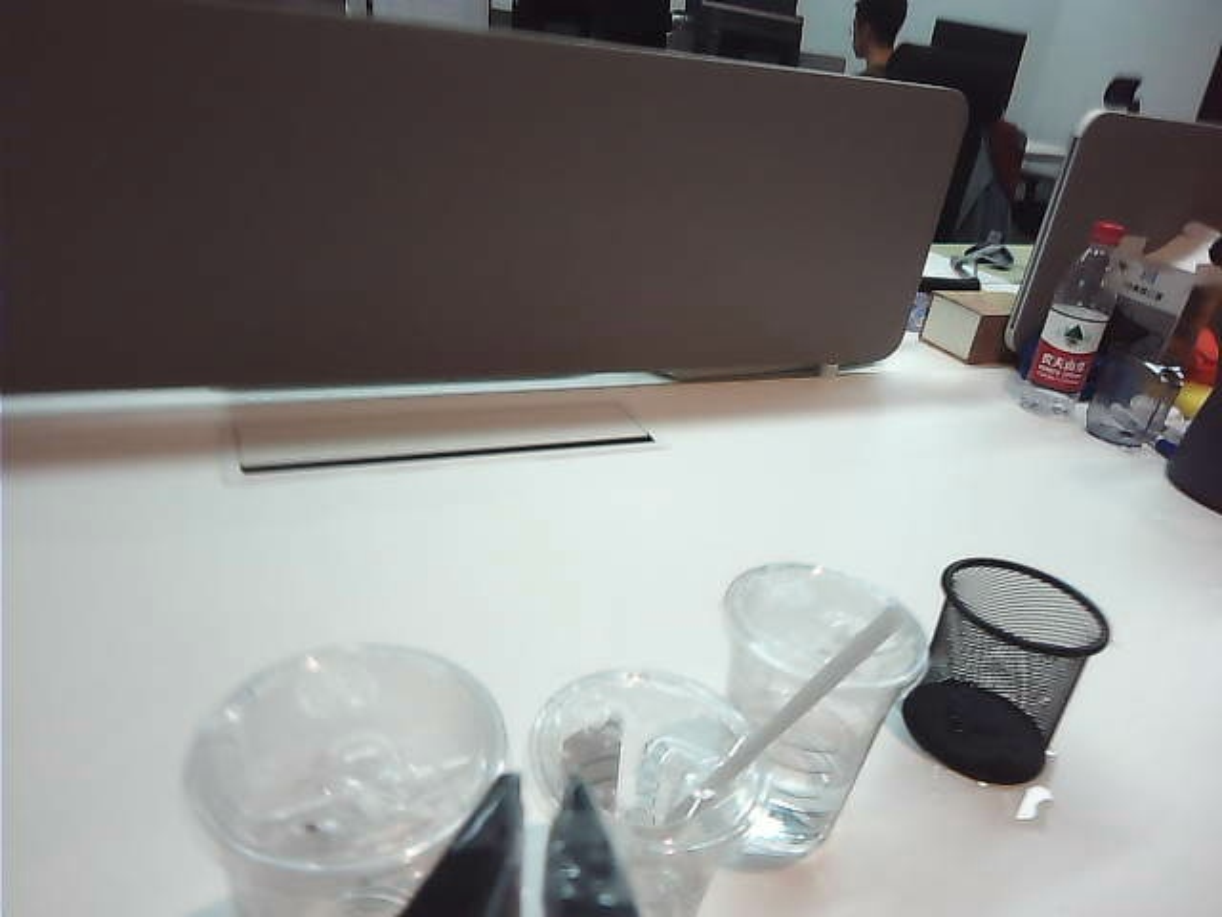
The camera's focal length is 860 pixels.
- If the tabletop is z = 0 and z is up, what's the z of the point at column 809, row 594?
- 4.9 inches
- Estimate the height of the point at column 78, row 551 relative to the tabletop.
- 0.0 inches
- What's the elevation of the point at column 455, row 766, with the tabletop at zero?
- 5.6 inches
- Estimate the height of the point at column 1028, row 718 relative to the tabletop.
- 1.8 inches
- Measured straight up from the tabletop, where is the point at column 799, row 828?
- 0.9 inches
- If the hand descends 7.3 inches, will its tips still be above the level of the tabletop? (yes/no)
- Yes
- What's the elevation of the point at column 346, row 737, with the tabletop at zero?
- 5.7 inches
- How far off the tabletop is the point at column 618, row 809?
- 4.0 inches
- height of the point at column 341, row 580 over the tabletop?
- 0.0 inches
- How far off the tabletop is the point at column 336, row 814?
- 5.7 inches
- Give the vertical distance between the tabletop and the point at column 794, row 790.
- 1.9 inches
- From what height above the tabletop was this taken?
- 14.0 inches
